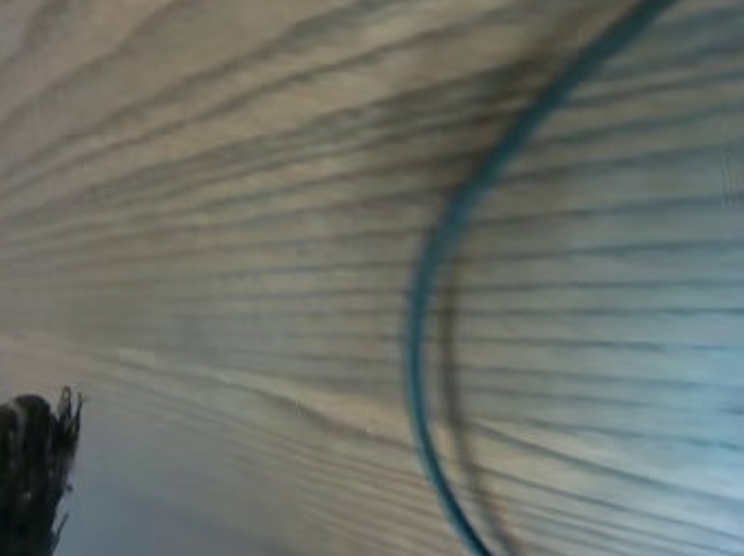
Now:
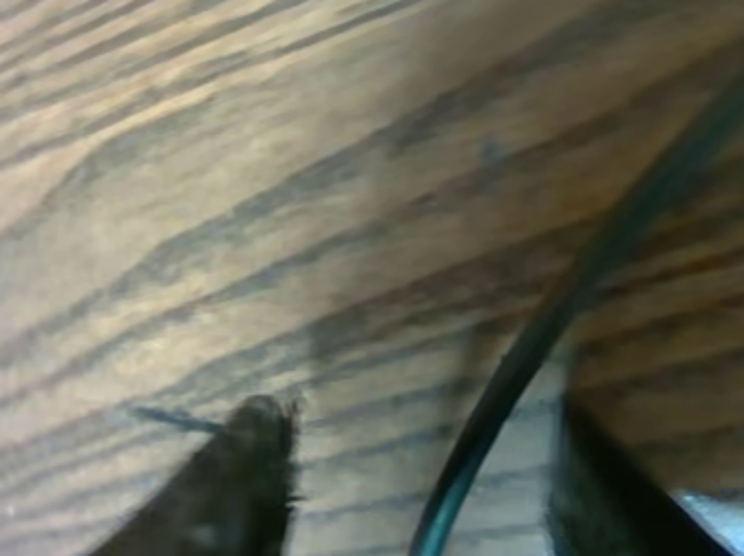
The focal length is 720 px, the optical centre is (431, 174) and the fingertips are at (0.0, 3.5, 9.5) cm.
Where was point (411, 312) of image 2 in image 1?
[474, 94]
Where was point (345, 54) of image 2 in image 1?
out of view
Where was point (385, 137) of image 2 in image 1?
out of view
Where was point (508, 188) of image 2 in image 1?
[557, 11]
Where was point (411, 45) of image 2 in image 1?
out of view
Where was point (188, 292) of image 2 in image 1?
[312, 62]
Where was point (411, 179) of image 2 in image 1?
out of view
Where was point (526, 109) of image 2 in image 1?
out of view
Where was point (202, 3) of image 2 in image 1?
out of view
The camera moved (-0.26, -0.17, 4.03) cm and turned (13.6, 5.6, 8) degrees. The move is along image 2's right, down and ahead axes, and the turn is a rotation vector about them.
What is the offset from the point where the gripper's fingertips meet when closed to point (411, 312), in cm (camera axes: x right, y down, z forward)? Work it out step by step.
Same point in image 1: (474, 94)
Lens distortion: small
Without the rotation = (474, 94) rotated by (-13.6, -5.6, -8) degrees = (404, 265)
Disparity in y = 265 − 312 = -47 px
Pixels from centre = 265 − 174 = 91 px
Depth = (focal length × move down − pixels from centre × move ahead) ÷ disparity = (720 × (-0.17) − 91 × 4.03) ÷ (-47) = (-122.4 − 366.73) ÷ (-47) = -489.13 ÷ (-47) = 10.4 cm
Right of the camera = (x − centre x) × depth ÷ focal length = (411 − 431) × 10.4 ÷ 720 = -0.3 cm
Down from the camera = (y − centre y) × depth ÷ focal length = (312 − 174) × 10.4 ÷ 720 = 2.0 cm
From the fingertips = (right, down, depth) − fingertips = (-0.3, 2.0, 10.4) − (0.0, 3.5, 9.5) = (-0.3, -1.5, 0.9) cm
If I closed now, would that point be between the fingertips? maybe
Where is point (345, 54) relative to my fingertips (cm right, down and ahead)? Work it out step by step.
Same point in image 1: out of view, so can't triangulate
Depth ≈ 9.8 cm
Right of the camera = (x − centre x) × depth ÷ focal length = (345 − 431) × 9.8 ÷ 720 = -1.2 cm
Down from the camera = (y − centre y) × depth ÷ focal length = (54 − 174) × 9.8 ÷ 720 = -1.6 cm
From the fingertips = (right, down, depth) − fingertips = (-1.2, -1.6, 9.8) − (0.0, 3.5, 9.5) = (-1.2, -5.1, 0.3) cm
If I closed now, would that point be between the fingertips? no
